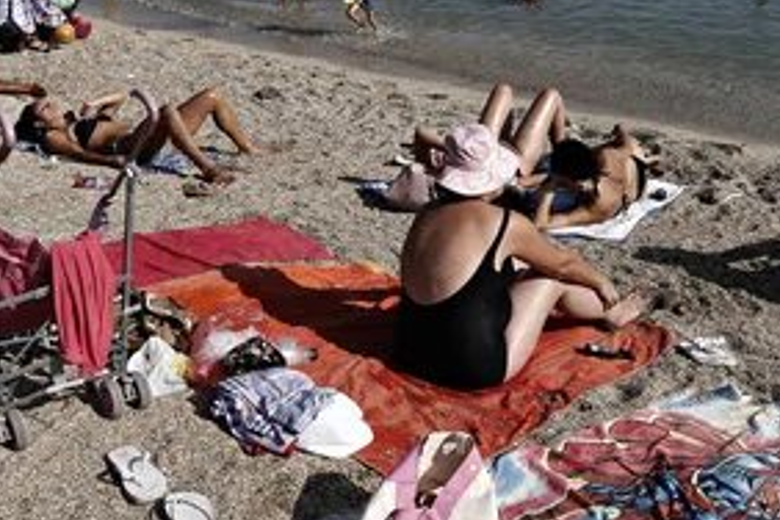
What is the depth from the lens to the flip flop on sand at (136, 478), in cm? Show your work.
Edges: (117, 447), (157, 502)
Real span parallel to the image plane ≈ 28.4 cm
Apparent span = √((157 − 117)² + (502 − 447)²) = 68 px
Focal length ≈ 1040 px
Distance = focal length × real span ÷ apparent span = 1040 × 28.4 ÷ 68 = 434.4 cm
